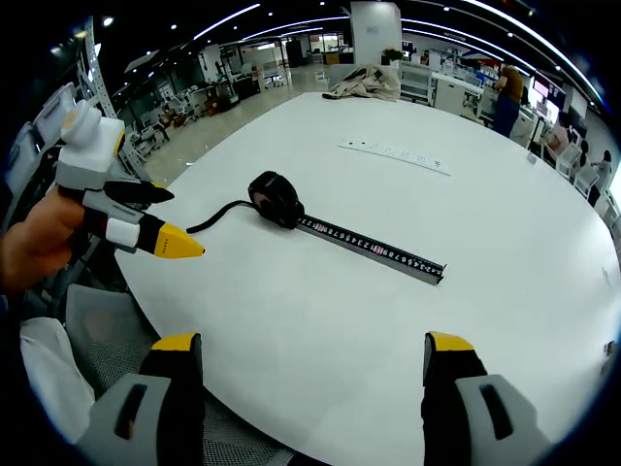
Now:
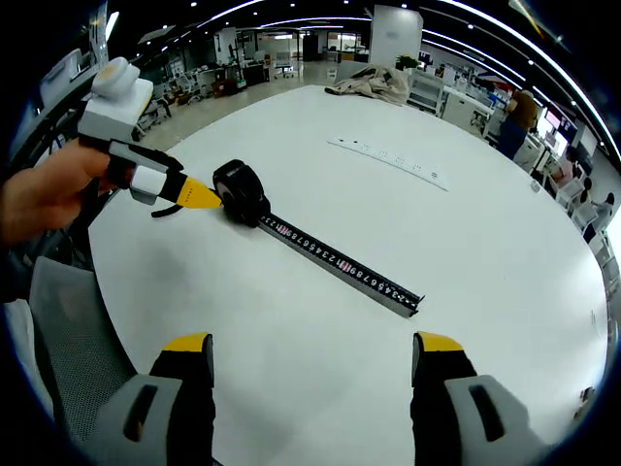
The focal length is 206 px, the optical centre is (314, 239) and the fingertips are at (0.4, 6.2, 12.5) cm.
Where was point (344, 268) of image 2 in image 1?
[378, 251]
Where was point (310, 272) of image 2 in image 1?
[346, 260]
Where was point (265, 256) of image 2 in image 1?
[305, 253]
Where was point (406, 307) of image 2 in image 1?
[433, 275]
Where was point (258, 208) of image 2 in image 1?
[295, 211]
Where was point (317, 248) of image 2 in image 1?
[352, 238]
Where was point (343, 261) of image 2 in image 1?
[376, 246]
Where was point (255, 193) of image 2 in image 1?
[291, 198]
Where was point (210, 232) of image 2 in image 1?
[251, 239]
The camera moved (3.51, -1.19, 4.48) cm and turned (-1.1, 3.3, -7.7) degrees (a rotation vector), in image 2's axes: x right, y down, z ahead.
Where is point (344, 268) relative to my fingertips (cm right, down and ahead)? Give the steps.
In image 1: (378, 251)
Lens distortion: too large to triangulate
Estimated depth ≈ 24.8 cm
Right of the camera ≈ 3.8 cm
Down from the camera ≈ 3.6 cm
Offset = (right, down, depth) − fingertips = (3.8, 3.6, 24.8) − (0.4, 6.2, 12.5) = (3.4, -2.6, 12.3) cm
Between the fingers? no
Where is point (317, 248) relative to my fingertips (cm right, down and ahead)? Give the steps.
In image 1: (352, 238)
Lens distortion: small
Without the rotation = (352, 238) rotated by (1.1, -3.3, 7.7) degrees = (340, 238)
Parallax in x = 340 − 317 = 23 px
Pixels from centre = 340 − 314 = 26 px
Depth = (focal length × move right − pixels from centre × move ahead) ÷ parallax = (206 × 3.51 − 26 × 4.48) ÷ 23 = (723.06 − 116.48) ÷ 23 = 606.58 ÷ 23 = 26.4 cm
Right of the camera = (x − centre x) × depth ÷ focal length = (317 − 314) × 26.4 ÷ 206 = 0.4 cm
Down from the camera = (y − centre y) × depth ÷ focal length = (248 − 239) × 26.4 ÷ 206 = 1.2 cm
Offset = (right, down, depth) − fingertips = (0.4, 1.2, 26.4) − (0.4, 6.2, 12.5) = (0.0, -5.0, 13.9) cm
Between the fingers? no
